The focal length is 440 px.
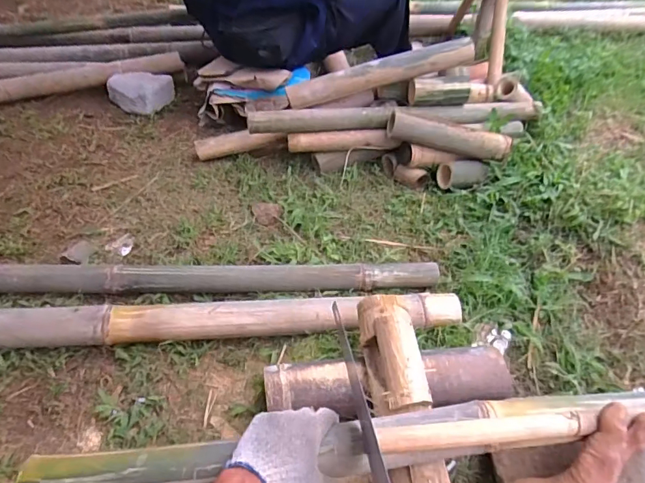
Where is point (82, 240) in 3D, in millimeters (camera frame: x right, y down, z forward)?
(-600, -2, 1103)

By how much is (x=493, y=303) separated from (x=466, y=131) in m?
0.529

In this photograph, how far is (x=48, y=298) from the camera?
3.143 ft

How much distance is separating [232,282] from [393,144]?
62.1cm

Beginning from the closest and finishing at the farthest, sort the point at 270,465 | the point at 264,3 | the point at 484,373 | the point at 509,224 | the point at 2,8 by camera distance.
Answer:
1. the point at 270,465
2. the point at 484,373
3. the point at 509,224
4. the point at 264,3
5. the point at 2,8

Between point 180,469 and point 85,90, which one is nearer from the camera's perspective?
point 180,469

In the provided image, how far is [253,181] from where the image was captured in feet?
4.211

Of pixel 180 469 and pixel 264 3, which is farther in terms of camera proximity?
pixel 264 3

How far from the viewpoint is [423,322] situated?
2.987 ft

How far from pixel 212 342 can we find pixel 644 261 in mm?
980

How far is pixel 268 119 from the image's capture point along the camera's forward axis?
1.245 meters

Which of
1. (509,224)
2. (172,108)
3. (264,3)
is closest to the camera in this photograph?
(509,224)

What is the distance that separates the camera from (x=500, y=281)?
39.35 inches

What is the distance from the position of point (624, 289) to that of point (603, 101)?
0.904 meters

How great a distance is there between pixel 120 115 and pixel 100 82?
157 millimetres

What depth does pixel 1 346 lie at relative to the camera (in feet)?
2.790

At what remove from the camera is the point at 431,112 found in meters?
1.307

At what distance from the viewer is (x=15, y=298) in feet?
3.138

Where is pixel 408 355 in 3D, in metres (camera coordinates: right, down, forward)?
(0.136, 0.181, 0.697)

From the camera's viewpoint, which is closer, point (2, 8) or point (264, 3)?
point (264, 3)

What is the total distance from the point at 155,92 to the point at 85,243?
683 millimetres

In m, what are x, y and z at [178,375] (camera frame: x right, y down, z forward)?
(-0.282, 0.263, 0.864)

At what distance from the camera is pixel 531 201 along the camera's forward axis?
117.1 centimetres
